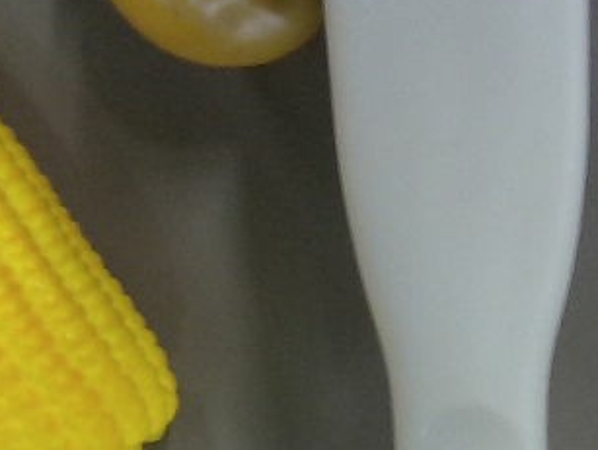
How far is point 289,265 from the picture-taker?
21.5 cm

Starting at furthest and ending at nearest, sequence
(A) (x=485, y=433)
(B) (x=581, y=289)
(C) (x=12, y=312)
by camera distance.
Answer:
(B) (x=581, y=289), (C) (x=12, y=312), (A) (x=485, y=433)

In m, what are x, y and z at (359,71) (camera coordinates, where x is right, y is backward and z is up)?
(0.009, -0.137, 0.023)

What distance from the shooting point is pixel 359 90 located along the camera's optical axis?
0.138m

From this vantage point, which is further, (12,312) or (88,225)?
(88,225)

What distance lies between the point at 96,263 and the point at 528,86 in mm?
104

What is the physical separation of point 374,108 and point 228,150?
0.085 meters

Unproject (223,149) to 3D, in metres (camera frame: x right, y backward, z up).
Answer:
(-0.018, -0.217, 0.018)

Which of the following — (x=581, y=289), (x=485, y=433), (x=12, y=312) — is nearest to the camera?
(x=485, y=433)

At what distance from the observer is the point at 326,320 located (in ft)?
0.704

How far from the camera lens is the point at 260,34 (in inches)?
7.03

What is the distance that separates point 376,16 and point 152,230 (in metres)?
0.102

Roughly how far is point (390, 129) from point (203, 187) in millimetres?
90

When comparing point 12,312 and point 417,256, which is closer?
point 417,256

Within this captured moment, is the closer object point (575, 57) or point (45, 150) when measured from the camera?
point (575, 57)

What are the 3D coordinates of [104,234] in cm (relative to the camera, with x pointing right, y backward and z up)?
(-4.6, -22.2, -0.3)

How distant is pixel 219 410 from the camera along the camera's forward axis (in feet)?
0.720

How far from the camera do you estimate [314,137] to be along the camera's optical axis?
0.214 meters

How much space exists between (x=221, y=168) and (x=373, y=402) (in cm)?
6.6

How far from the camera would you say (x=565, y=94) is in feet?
0.442

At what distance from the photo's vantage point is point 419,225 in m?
0.134

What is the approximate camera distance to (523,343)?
0.433 ft

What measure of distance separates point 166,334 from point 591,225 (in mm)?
104
